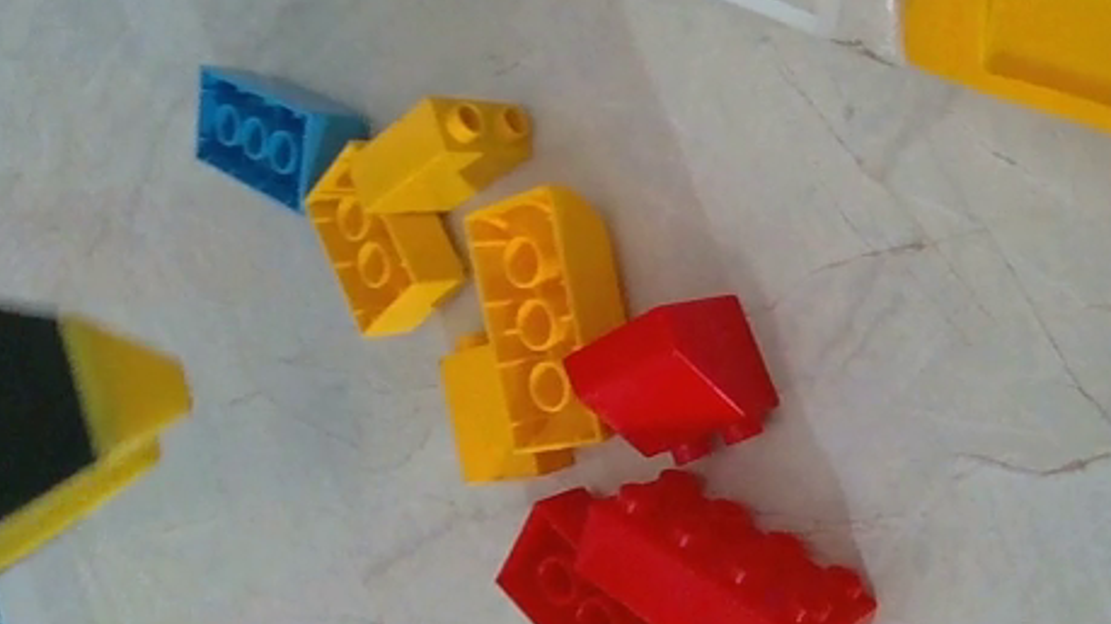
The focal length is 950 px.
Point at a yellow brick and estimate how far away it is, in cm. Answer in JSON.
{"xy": [451, 146], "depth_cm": 23.8}
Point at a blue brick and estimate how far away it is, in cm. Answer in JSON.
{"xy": [274, 134], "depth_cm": 29.6}
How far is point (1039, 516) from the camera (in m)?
0.19
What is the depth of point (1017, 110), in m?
0.18
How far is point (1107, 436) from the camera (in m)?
0.18
